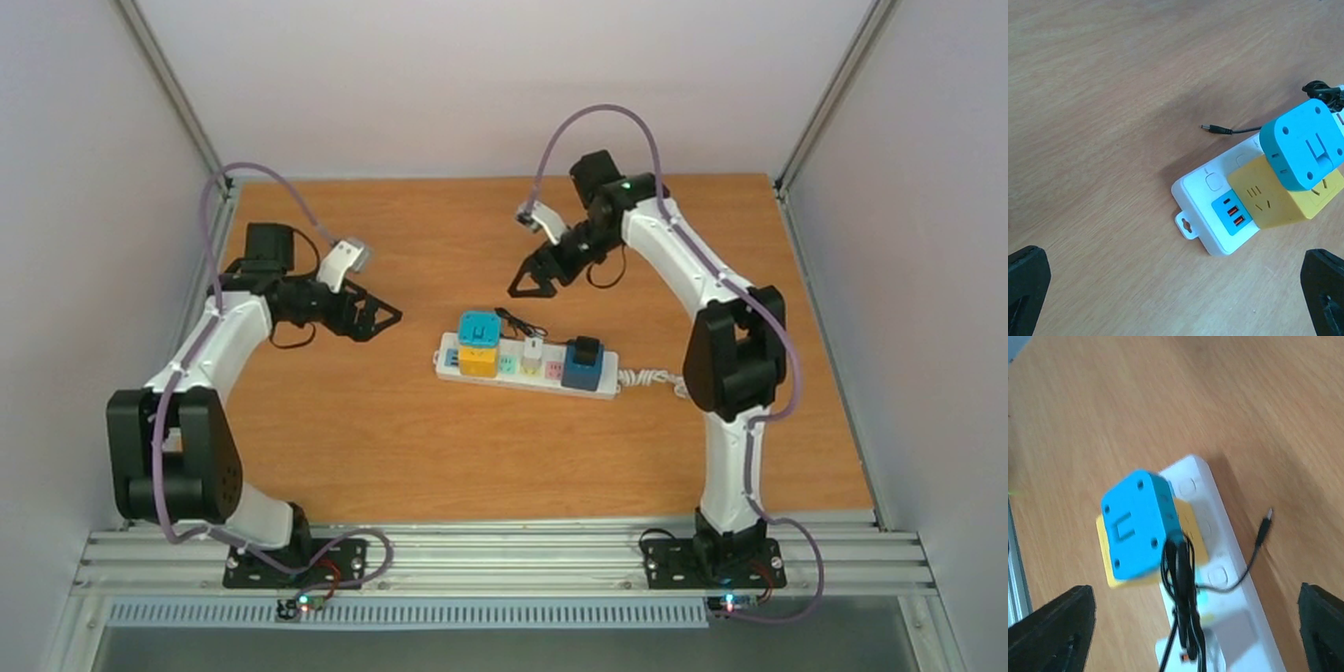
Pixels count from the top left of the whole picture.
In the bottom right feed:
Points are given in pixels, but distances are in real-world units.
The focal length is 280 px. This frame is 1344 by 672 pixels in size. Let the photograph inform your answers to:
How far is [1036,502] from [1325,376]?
16.01 inches

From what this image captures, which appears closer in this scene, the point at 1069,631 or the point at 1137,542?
the point at 1069,631

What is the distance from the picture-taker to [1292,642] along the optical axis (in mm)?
214

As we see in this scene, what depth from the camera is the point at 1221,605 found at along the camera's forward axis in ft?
0.72

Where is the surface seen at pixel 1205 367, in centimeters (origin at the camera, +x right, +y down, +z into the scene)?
(3.2, -15.1, 30.2)

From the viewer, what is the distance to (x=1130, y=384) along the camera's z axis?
0.36 metres

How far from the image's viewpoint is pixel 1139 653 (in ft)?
0.94

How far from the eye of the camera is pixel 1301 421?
237 mm

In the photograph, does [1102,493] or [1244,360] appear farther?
[1102,493]

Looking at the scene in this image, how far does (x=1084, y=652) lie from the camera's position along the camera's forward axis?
89 millimetres

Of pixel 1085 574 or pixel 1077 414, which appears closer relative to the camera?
pixel 1085 574

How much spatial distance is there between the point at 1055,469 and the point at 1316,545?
1.184 feet

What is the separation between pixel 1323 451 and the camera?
22.4cm

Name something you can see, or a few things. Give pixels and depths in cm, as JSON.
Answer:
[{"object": "blue cube", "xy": [1137, 528], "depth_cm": 17.4}]

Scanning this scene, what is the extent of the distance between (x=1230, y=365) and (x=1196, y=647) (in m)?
0.27

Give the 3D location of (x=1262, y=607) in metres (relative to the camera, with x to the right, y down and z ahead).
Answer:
(0.073, 0.087, 0.228)

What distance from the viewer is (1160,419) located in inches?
12.73

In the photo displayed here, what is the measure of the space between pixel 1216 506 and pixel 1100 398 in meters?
0.25
